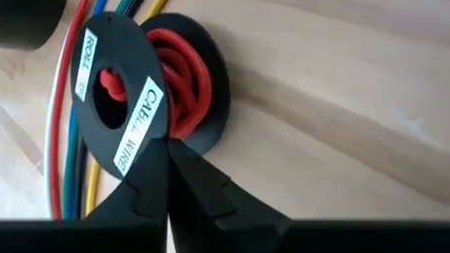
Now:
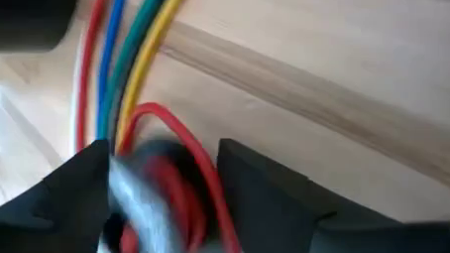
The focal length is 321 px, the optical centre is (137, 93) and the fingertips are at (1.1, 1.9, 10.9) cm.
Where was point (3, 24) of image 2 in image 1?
[1, 17]
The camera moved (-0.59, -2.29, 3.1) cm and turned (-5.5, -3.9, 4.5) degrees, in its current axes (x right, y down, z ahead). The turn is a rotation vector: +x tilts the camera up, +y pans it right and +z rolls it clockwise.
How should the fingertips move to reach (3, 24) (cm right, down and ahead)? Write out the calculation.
In image 1: (1, 17)
Lens distortion: small
With the camera's turn undone = (1, 17) rotated by (5.5, 3.9, -4.5) degrees = (16, -4)
Parallax in y = -4 - 24 = -28 px
Pixels from centre = -4 - 93 = -97 px
Depth = (focal length * move down - pixels from centre * move ahead) / parallax = (321 * (-2.29) - (-97) * 3.1) / (-28) = (-735.09 - (-300.7)) / (-28) = -434.39 / (-28) = 15.5 cm
Right of the camera = (x - centre x) * depth / focal length = (3 - 137) * 15.5 / 321 = -6.5 cm
Down from the camera = (y - centre y) * depth / focal length = (24 - 93) * 15.5 / 321 = -3.3 cm
From the fingertips = (right, down, depth) - fingertips = (-6.5, -3.3, 15.5) - (1.1, 1.9, 10.9) = (-7.6, -5.2, 4.6) cm
Would the fingertips close on that exact spot? no
